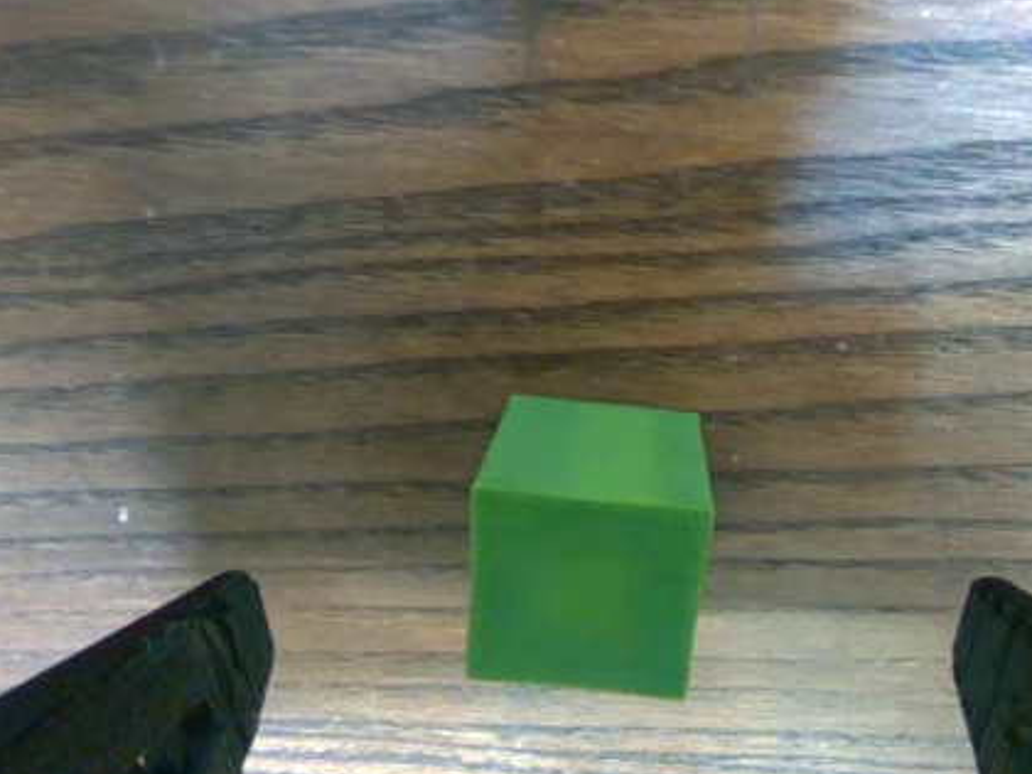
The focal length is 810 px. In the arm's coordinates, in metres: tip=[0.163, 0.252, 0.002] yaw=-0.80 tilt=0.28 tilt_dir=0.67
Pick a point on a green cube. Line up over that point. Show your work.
Green cube: at (588, 546)
Spot straight below the gripper: (623, 610)
Error right in the image: about -0.004 m
Error up in the image: about 0.013 m
Image right, in the arm's axes = (cos(yaw), sin(yaw)) = (cos(-0.80), sin(-0.80)) = (0.697, -0.717)
Image up, in the arm's axes = (-sin(yaw), cos(yaw)) = (0.717, 0.697)
Move = error right * image right + error up * image up = -0.004 * (0.697, -0.717) + 0.013 * (0.717, 0.697) = (0.007, 0.012) m
New position = tip + move = (0.163, 0.252) + (0.007, 0.012) = (0.170, 0.264) m
Length of the move = sqrt(0.007^2 + 0.012^2) = 0.014 m
Lined up to begin with (within 0.02 m)? 0.014 < 0.02, so yes
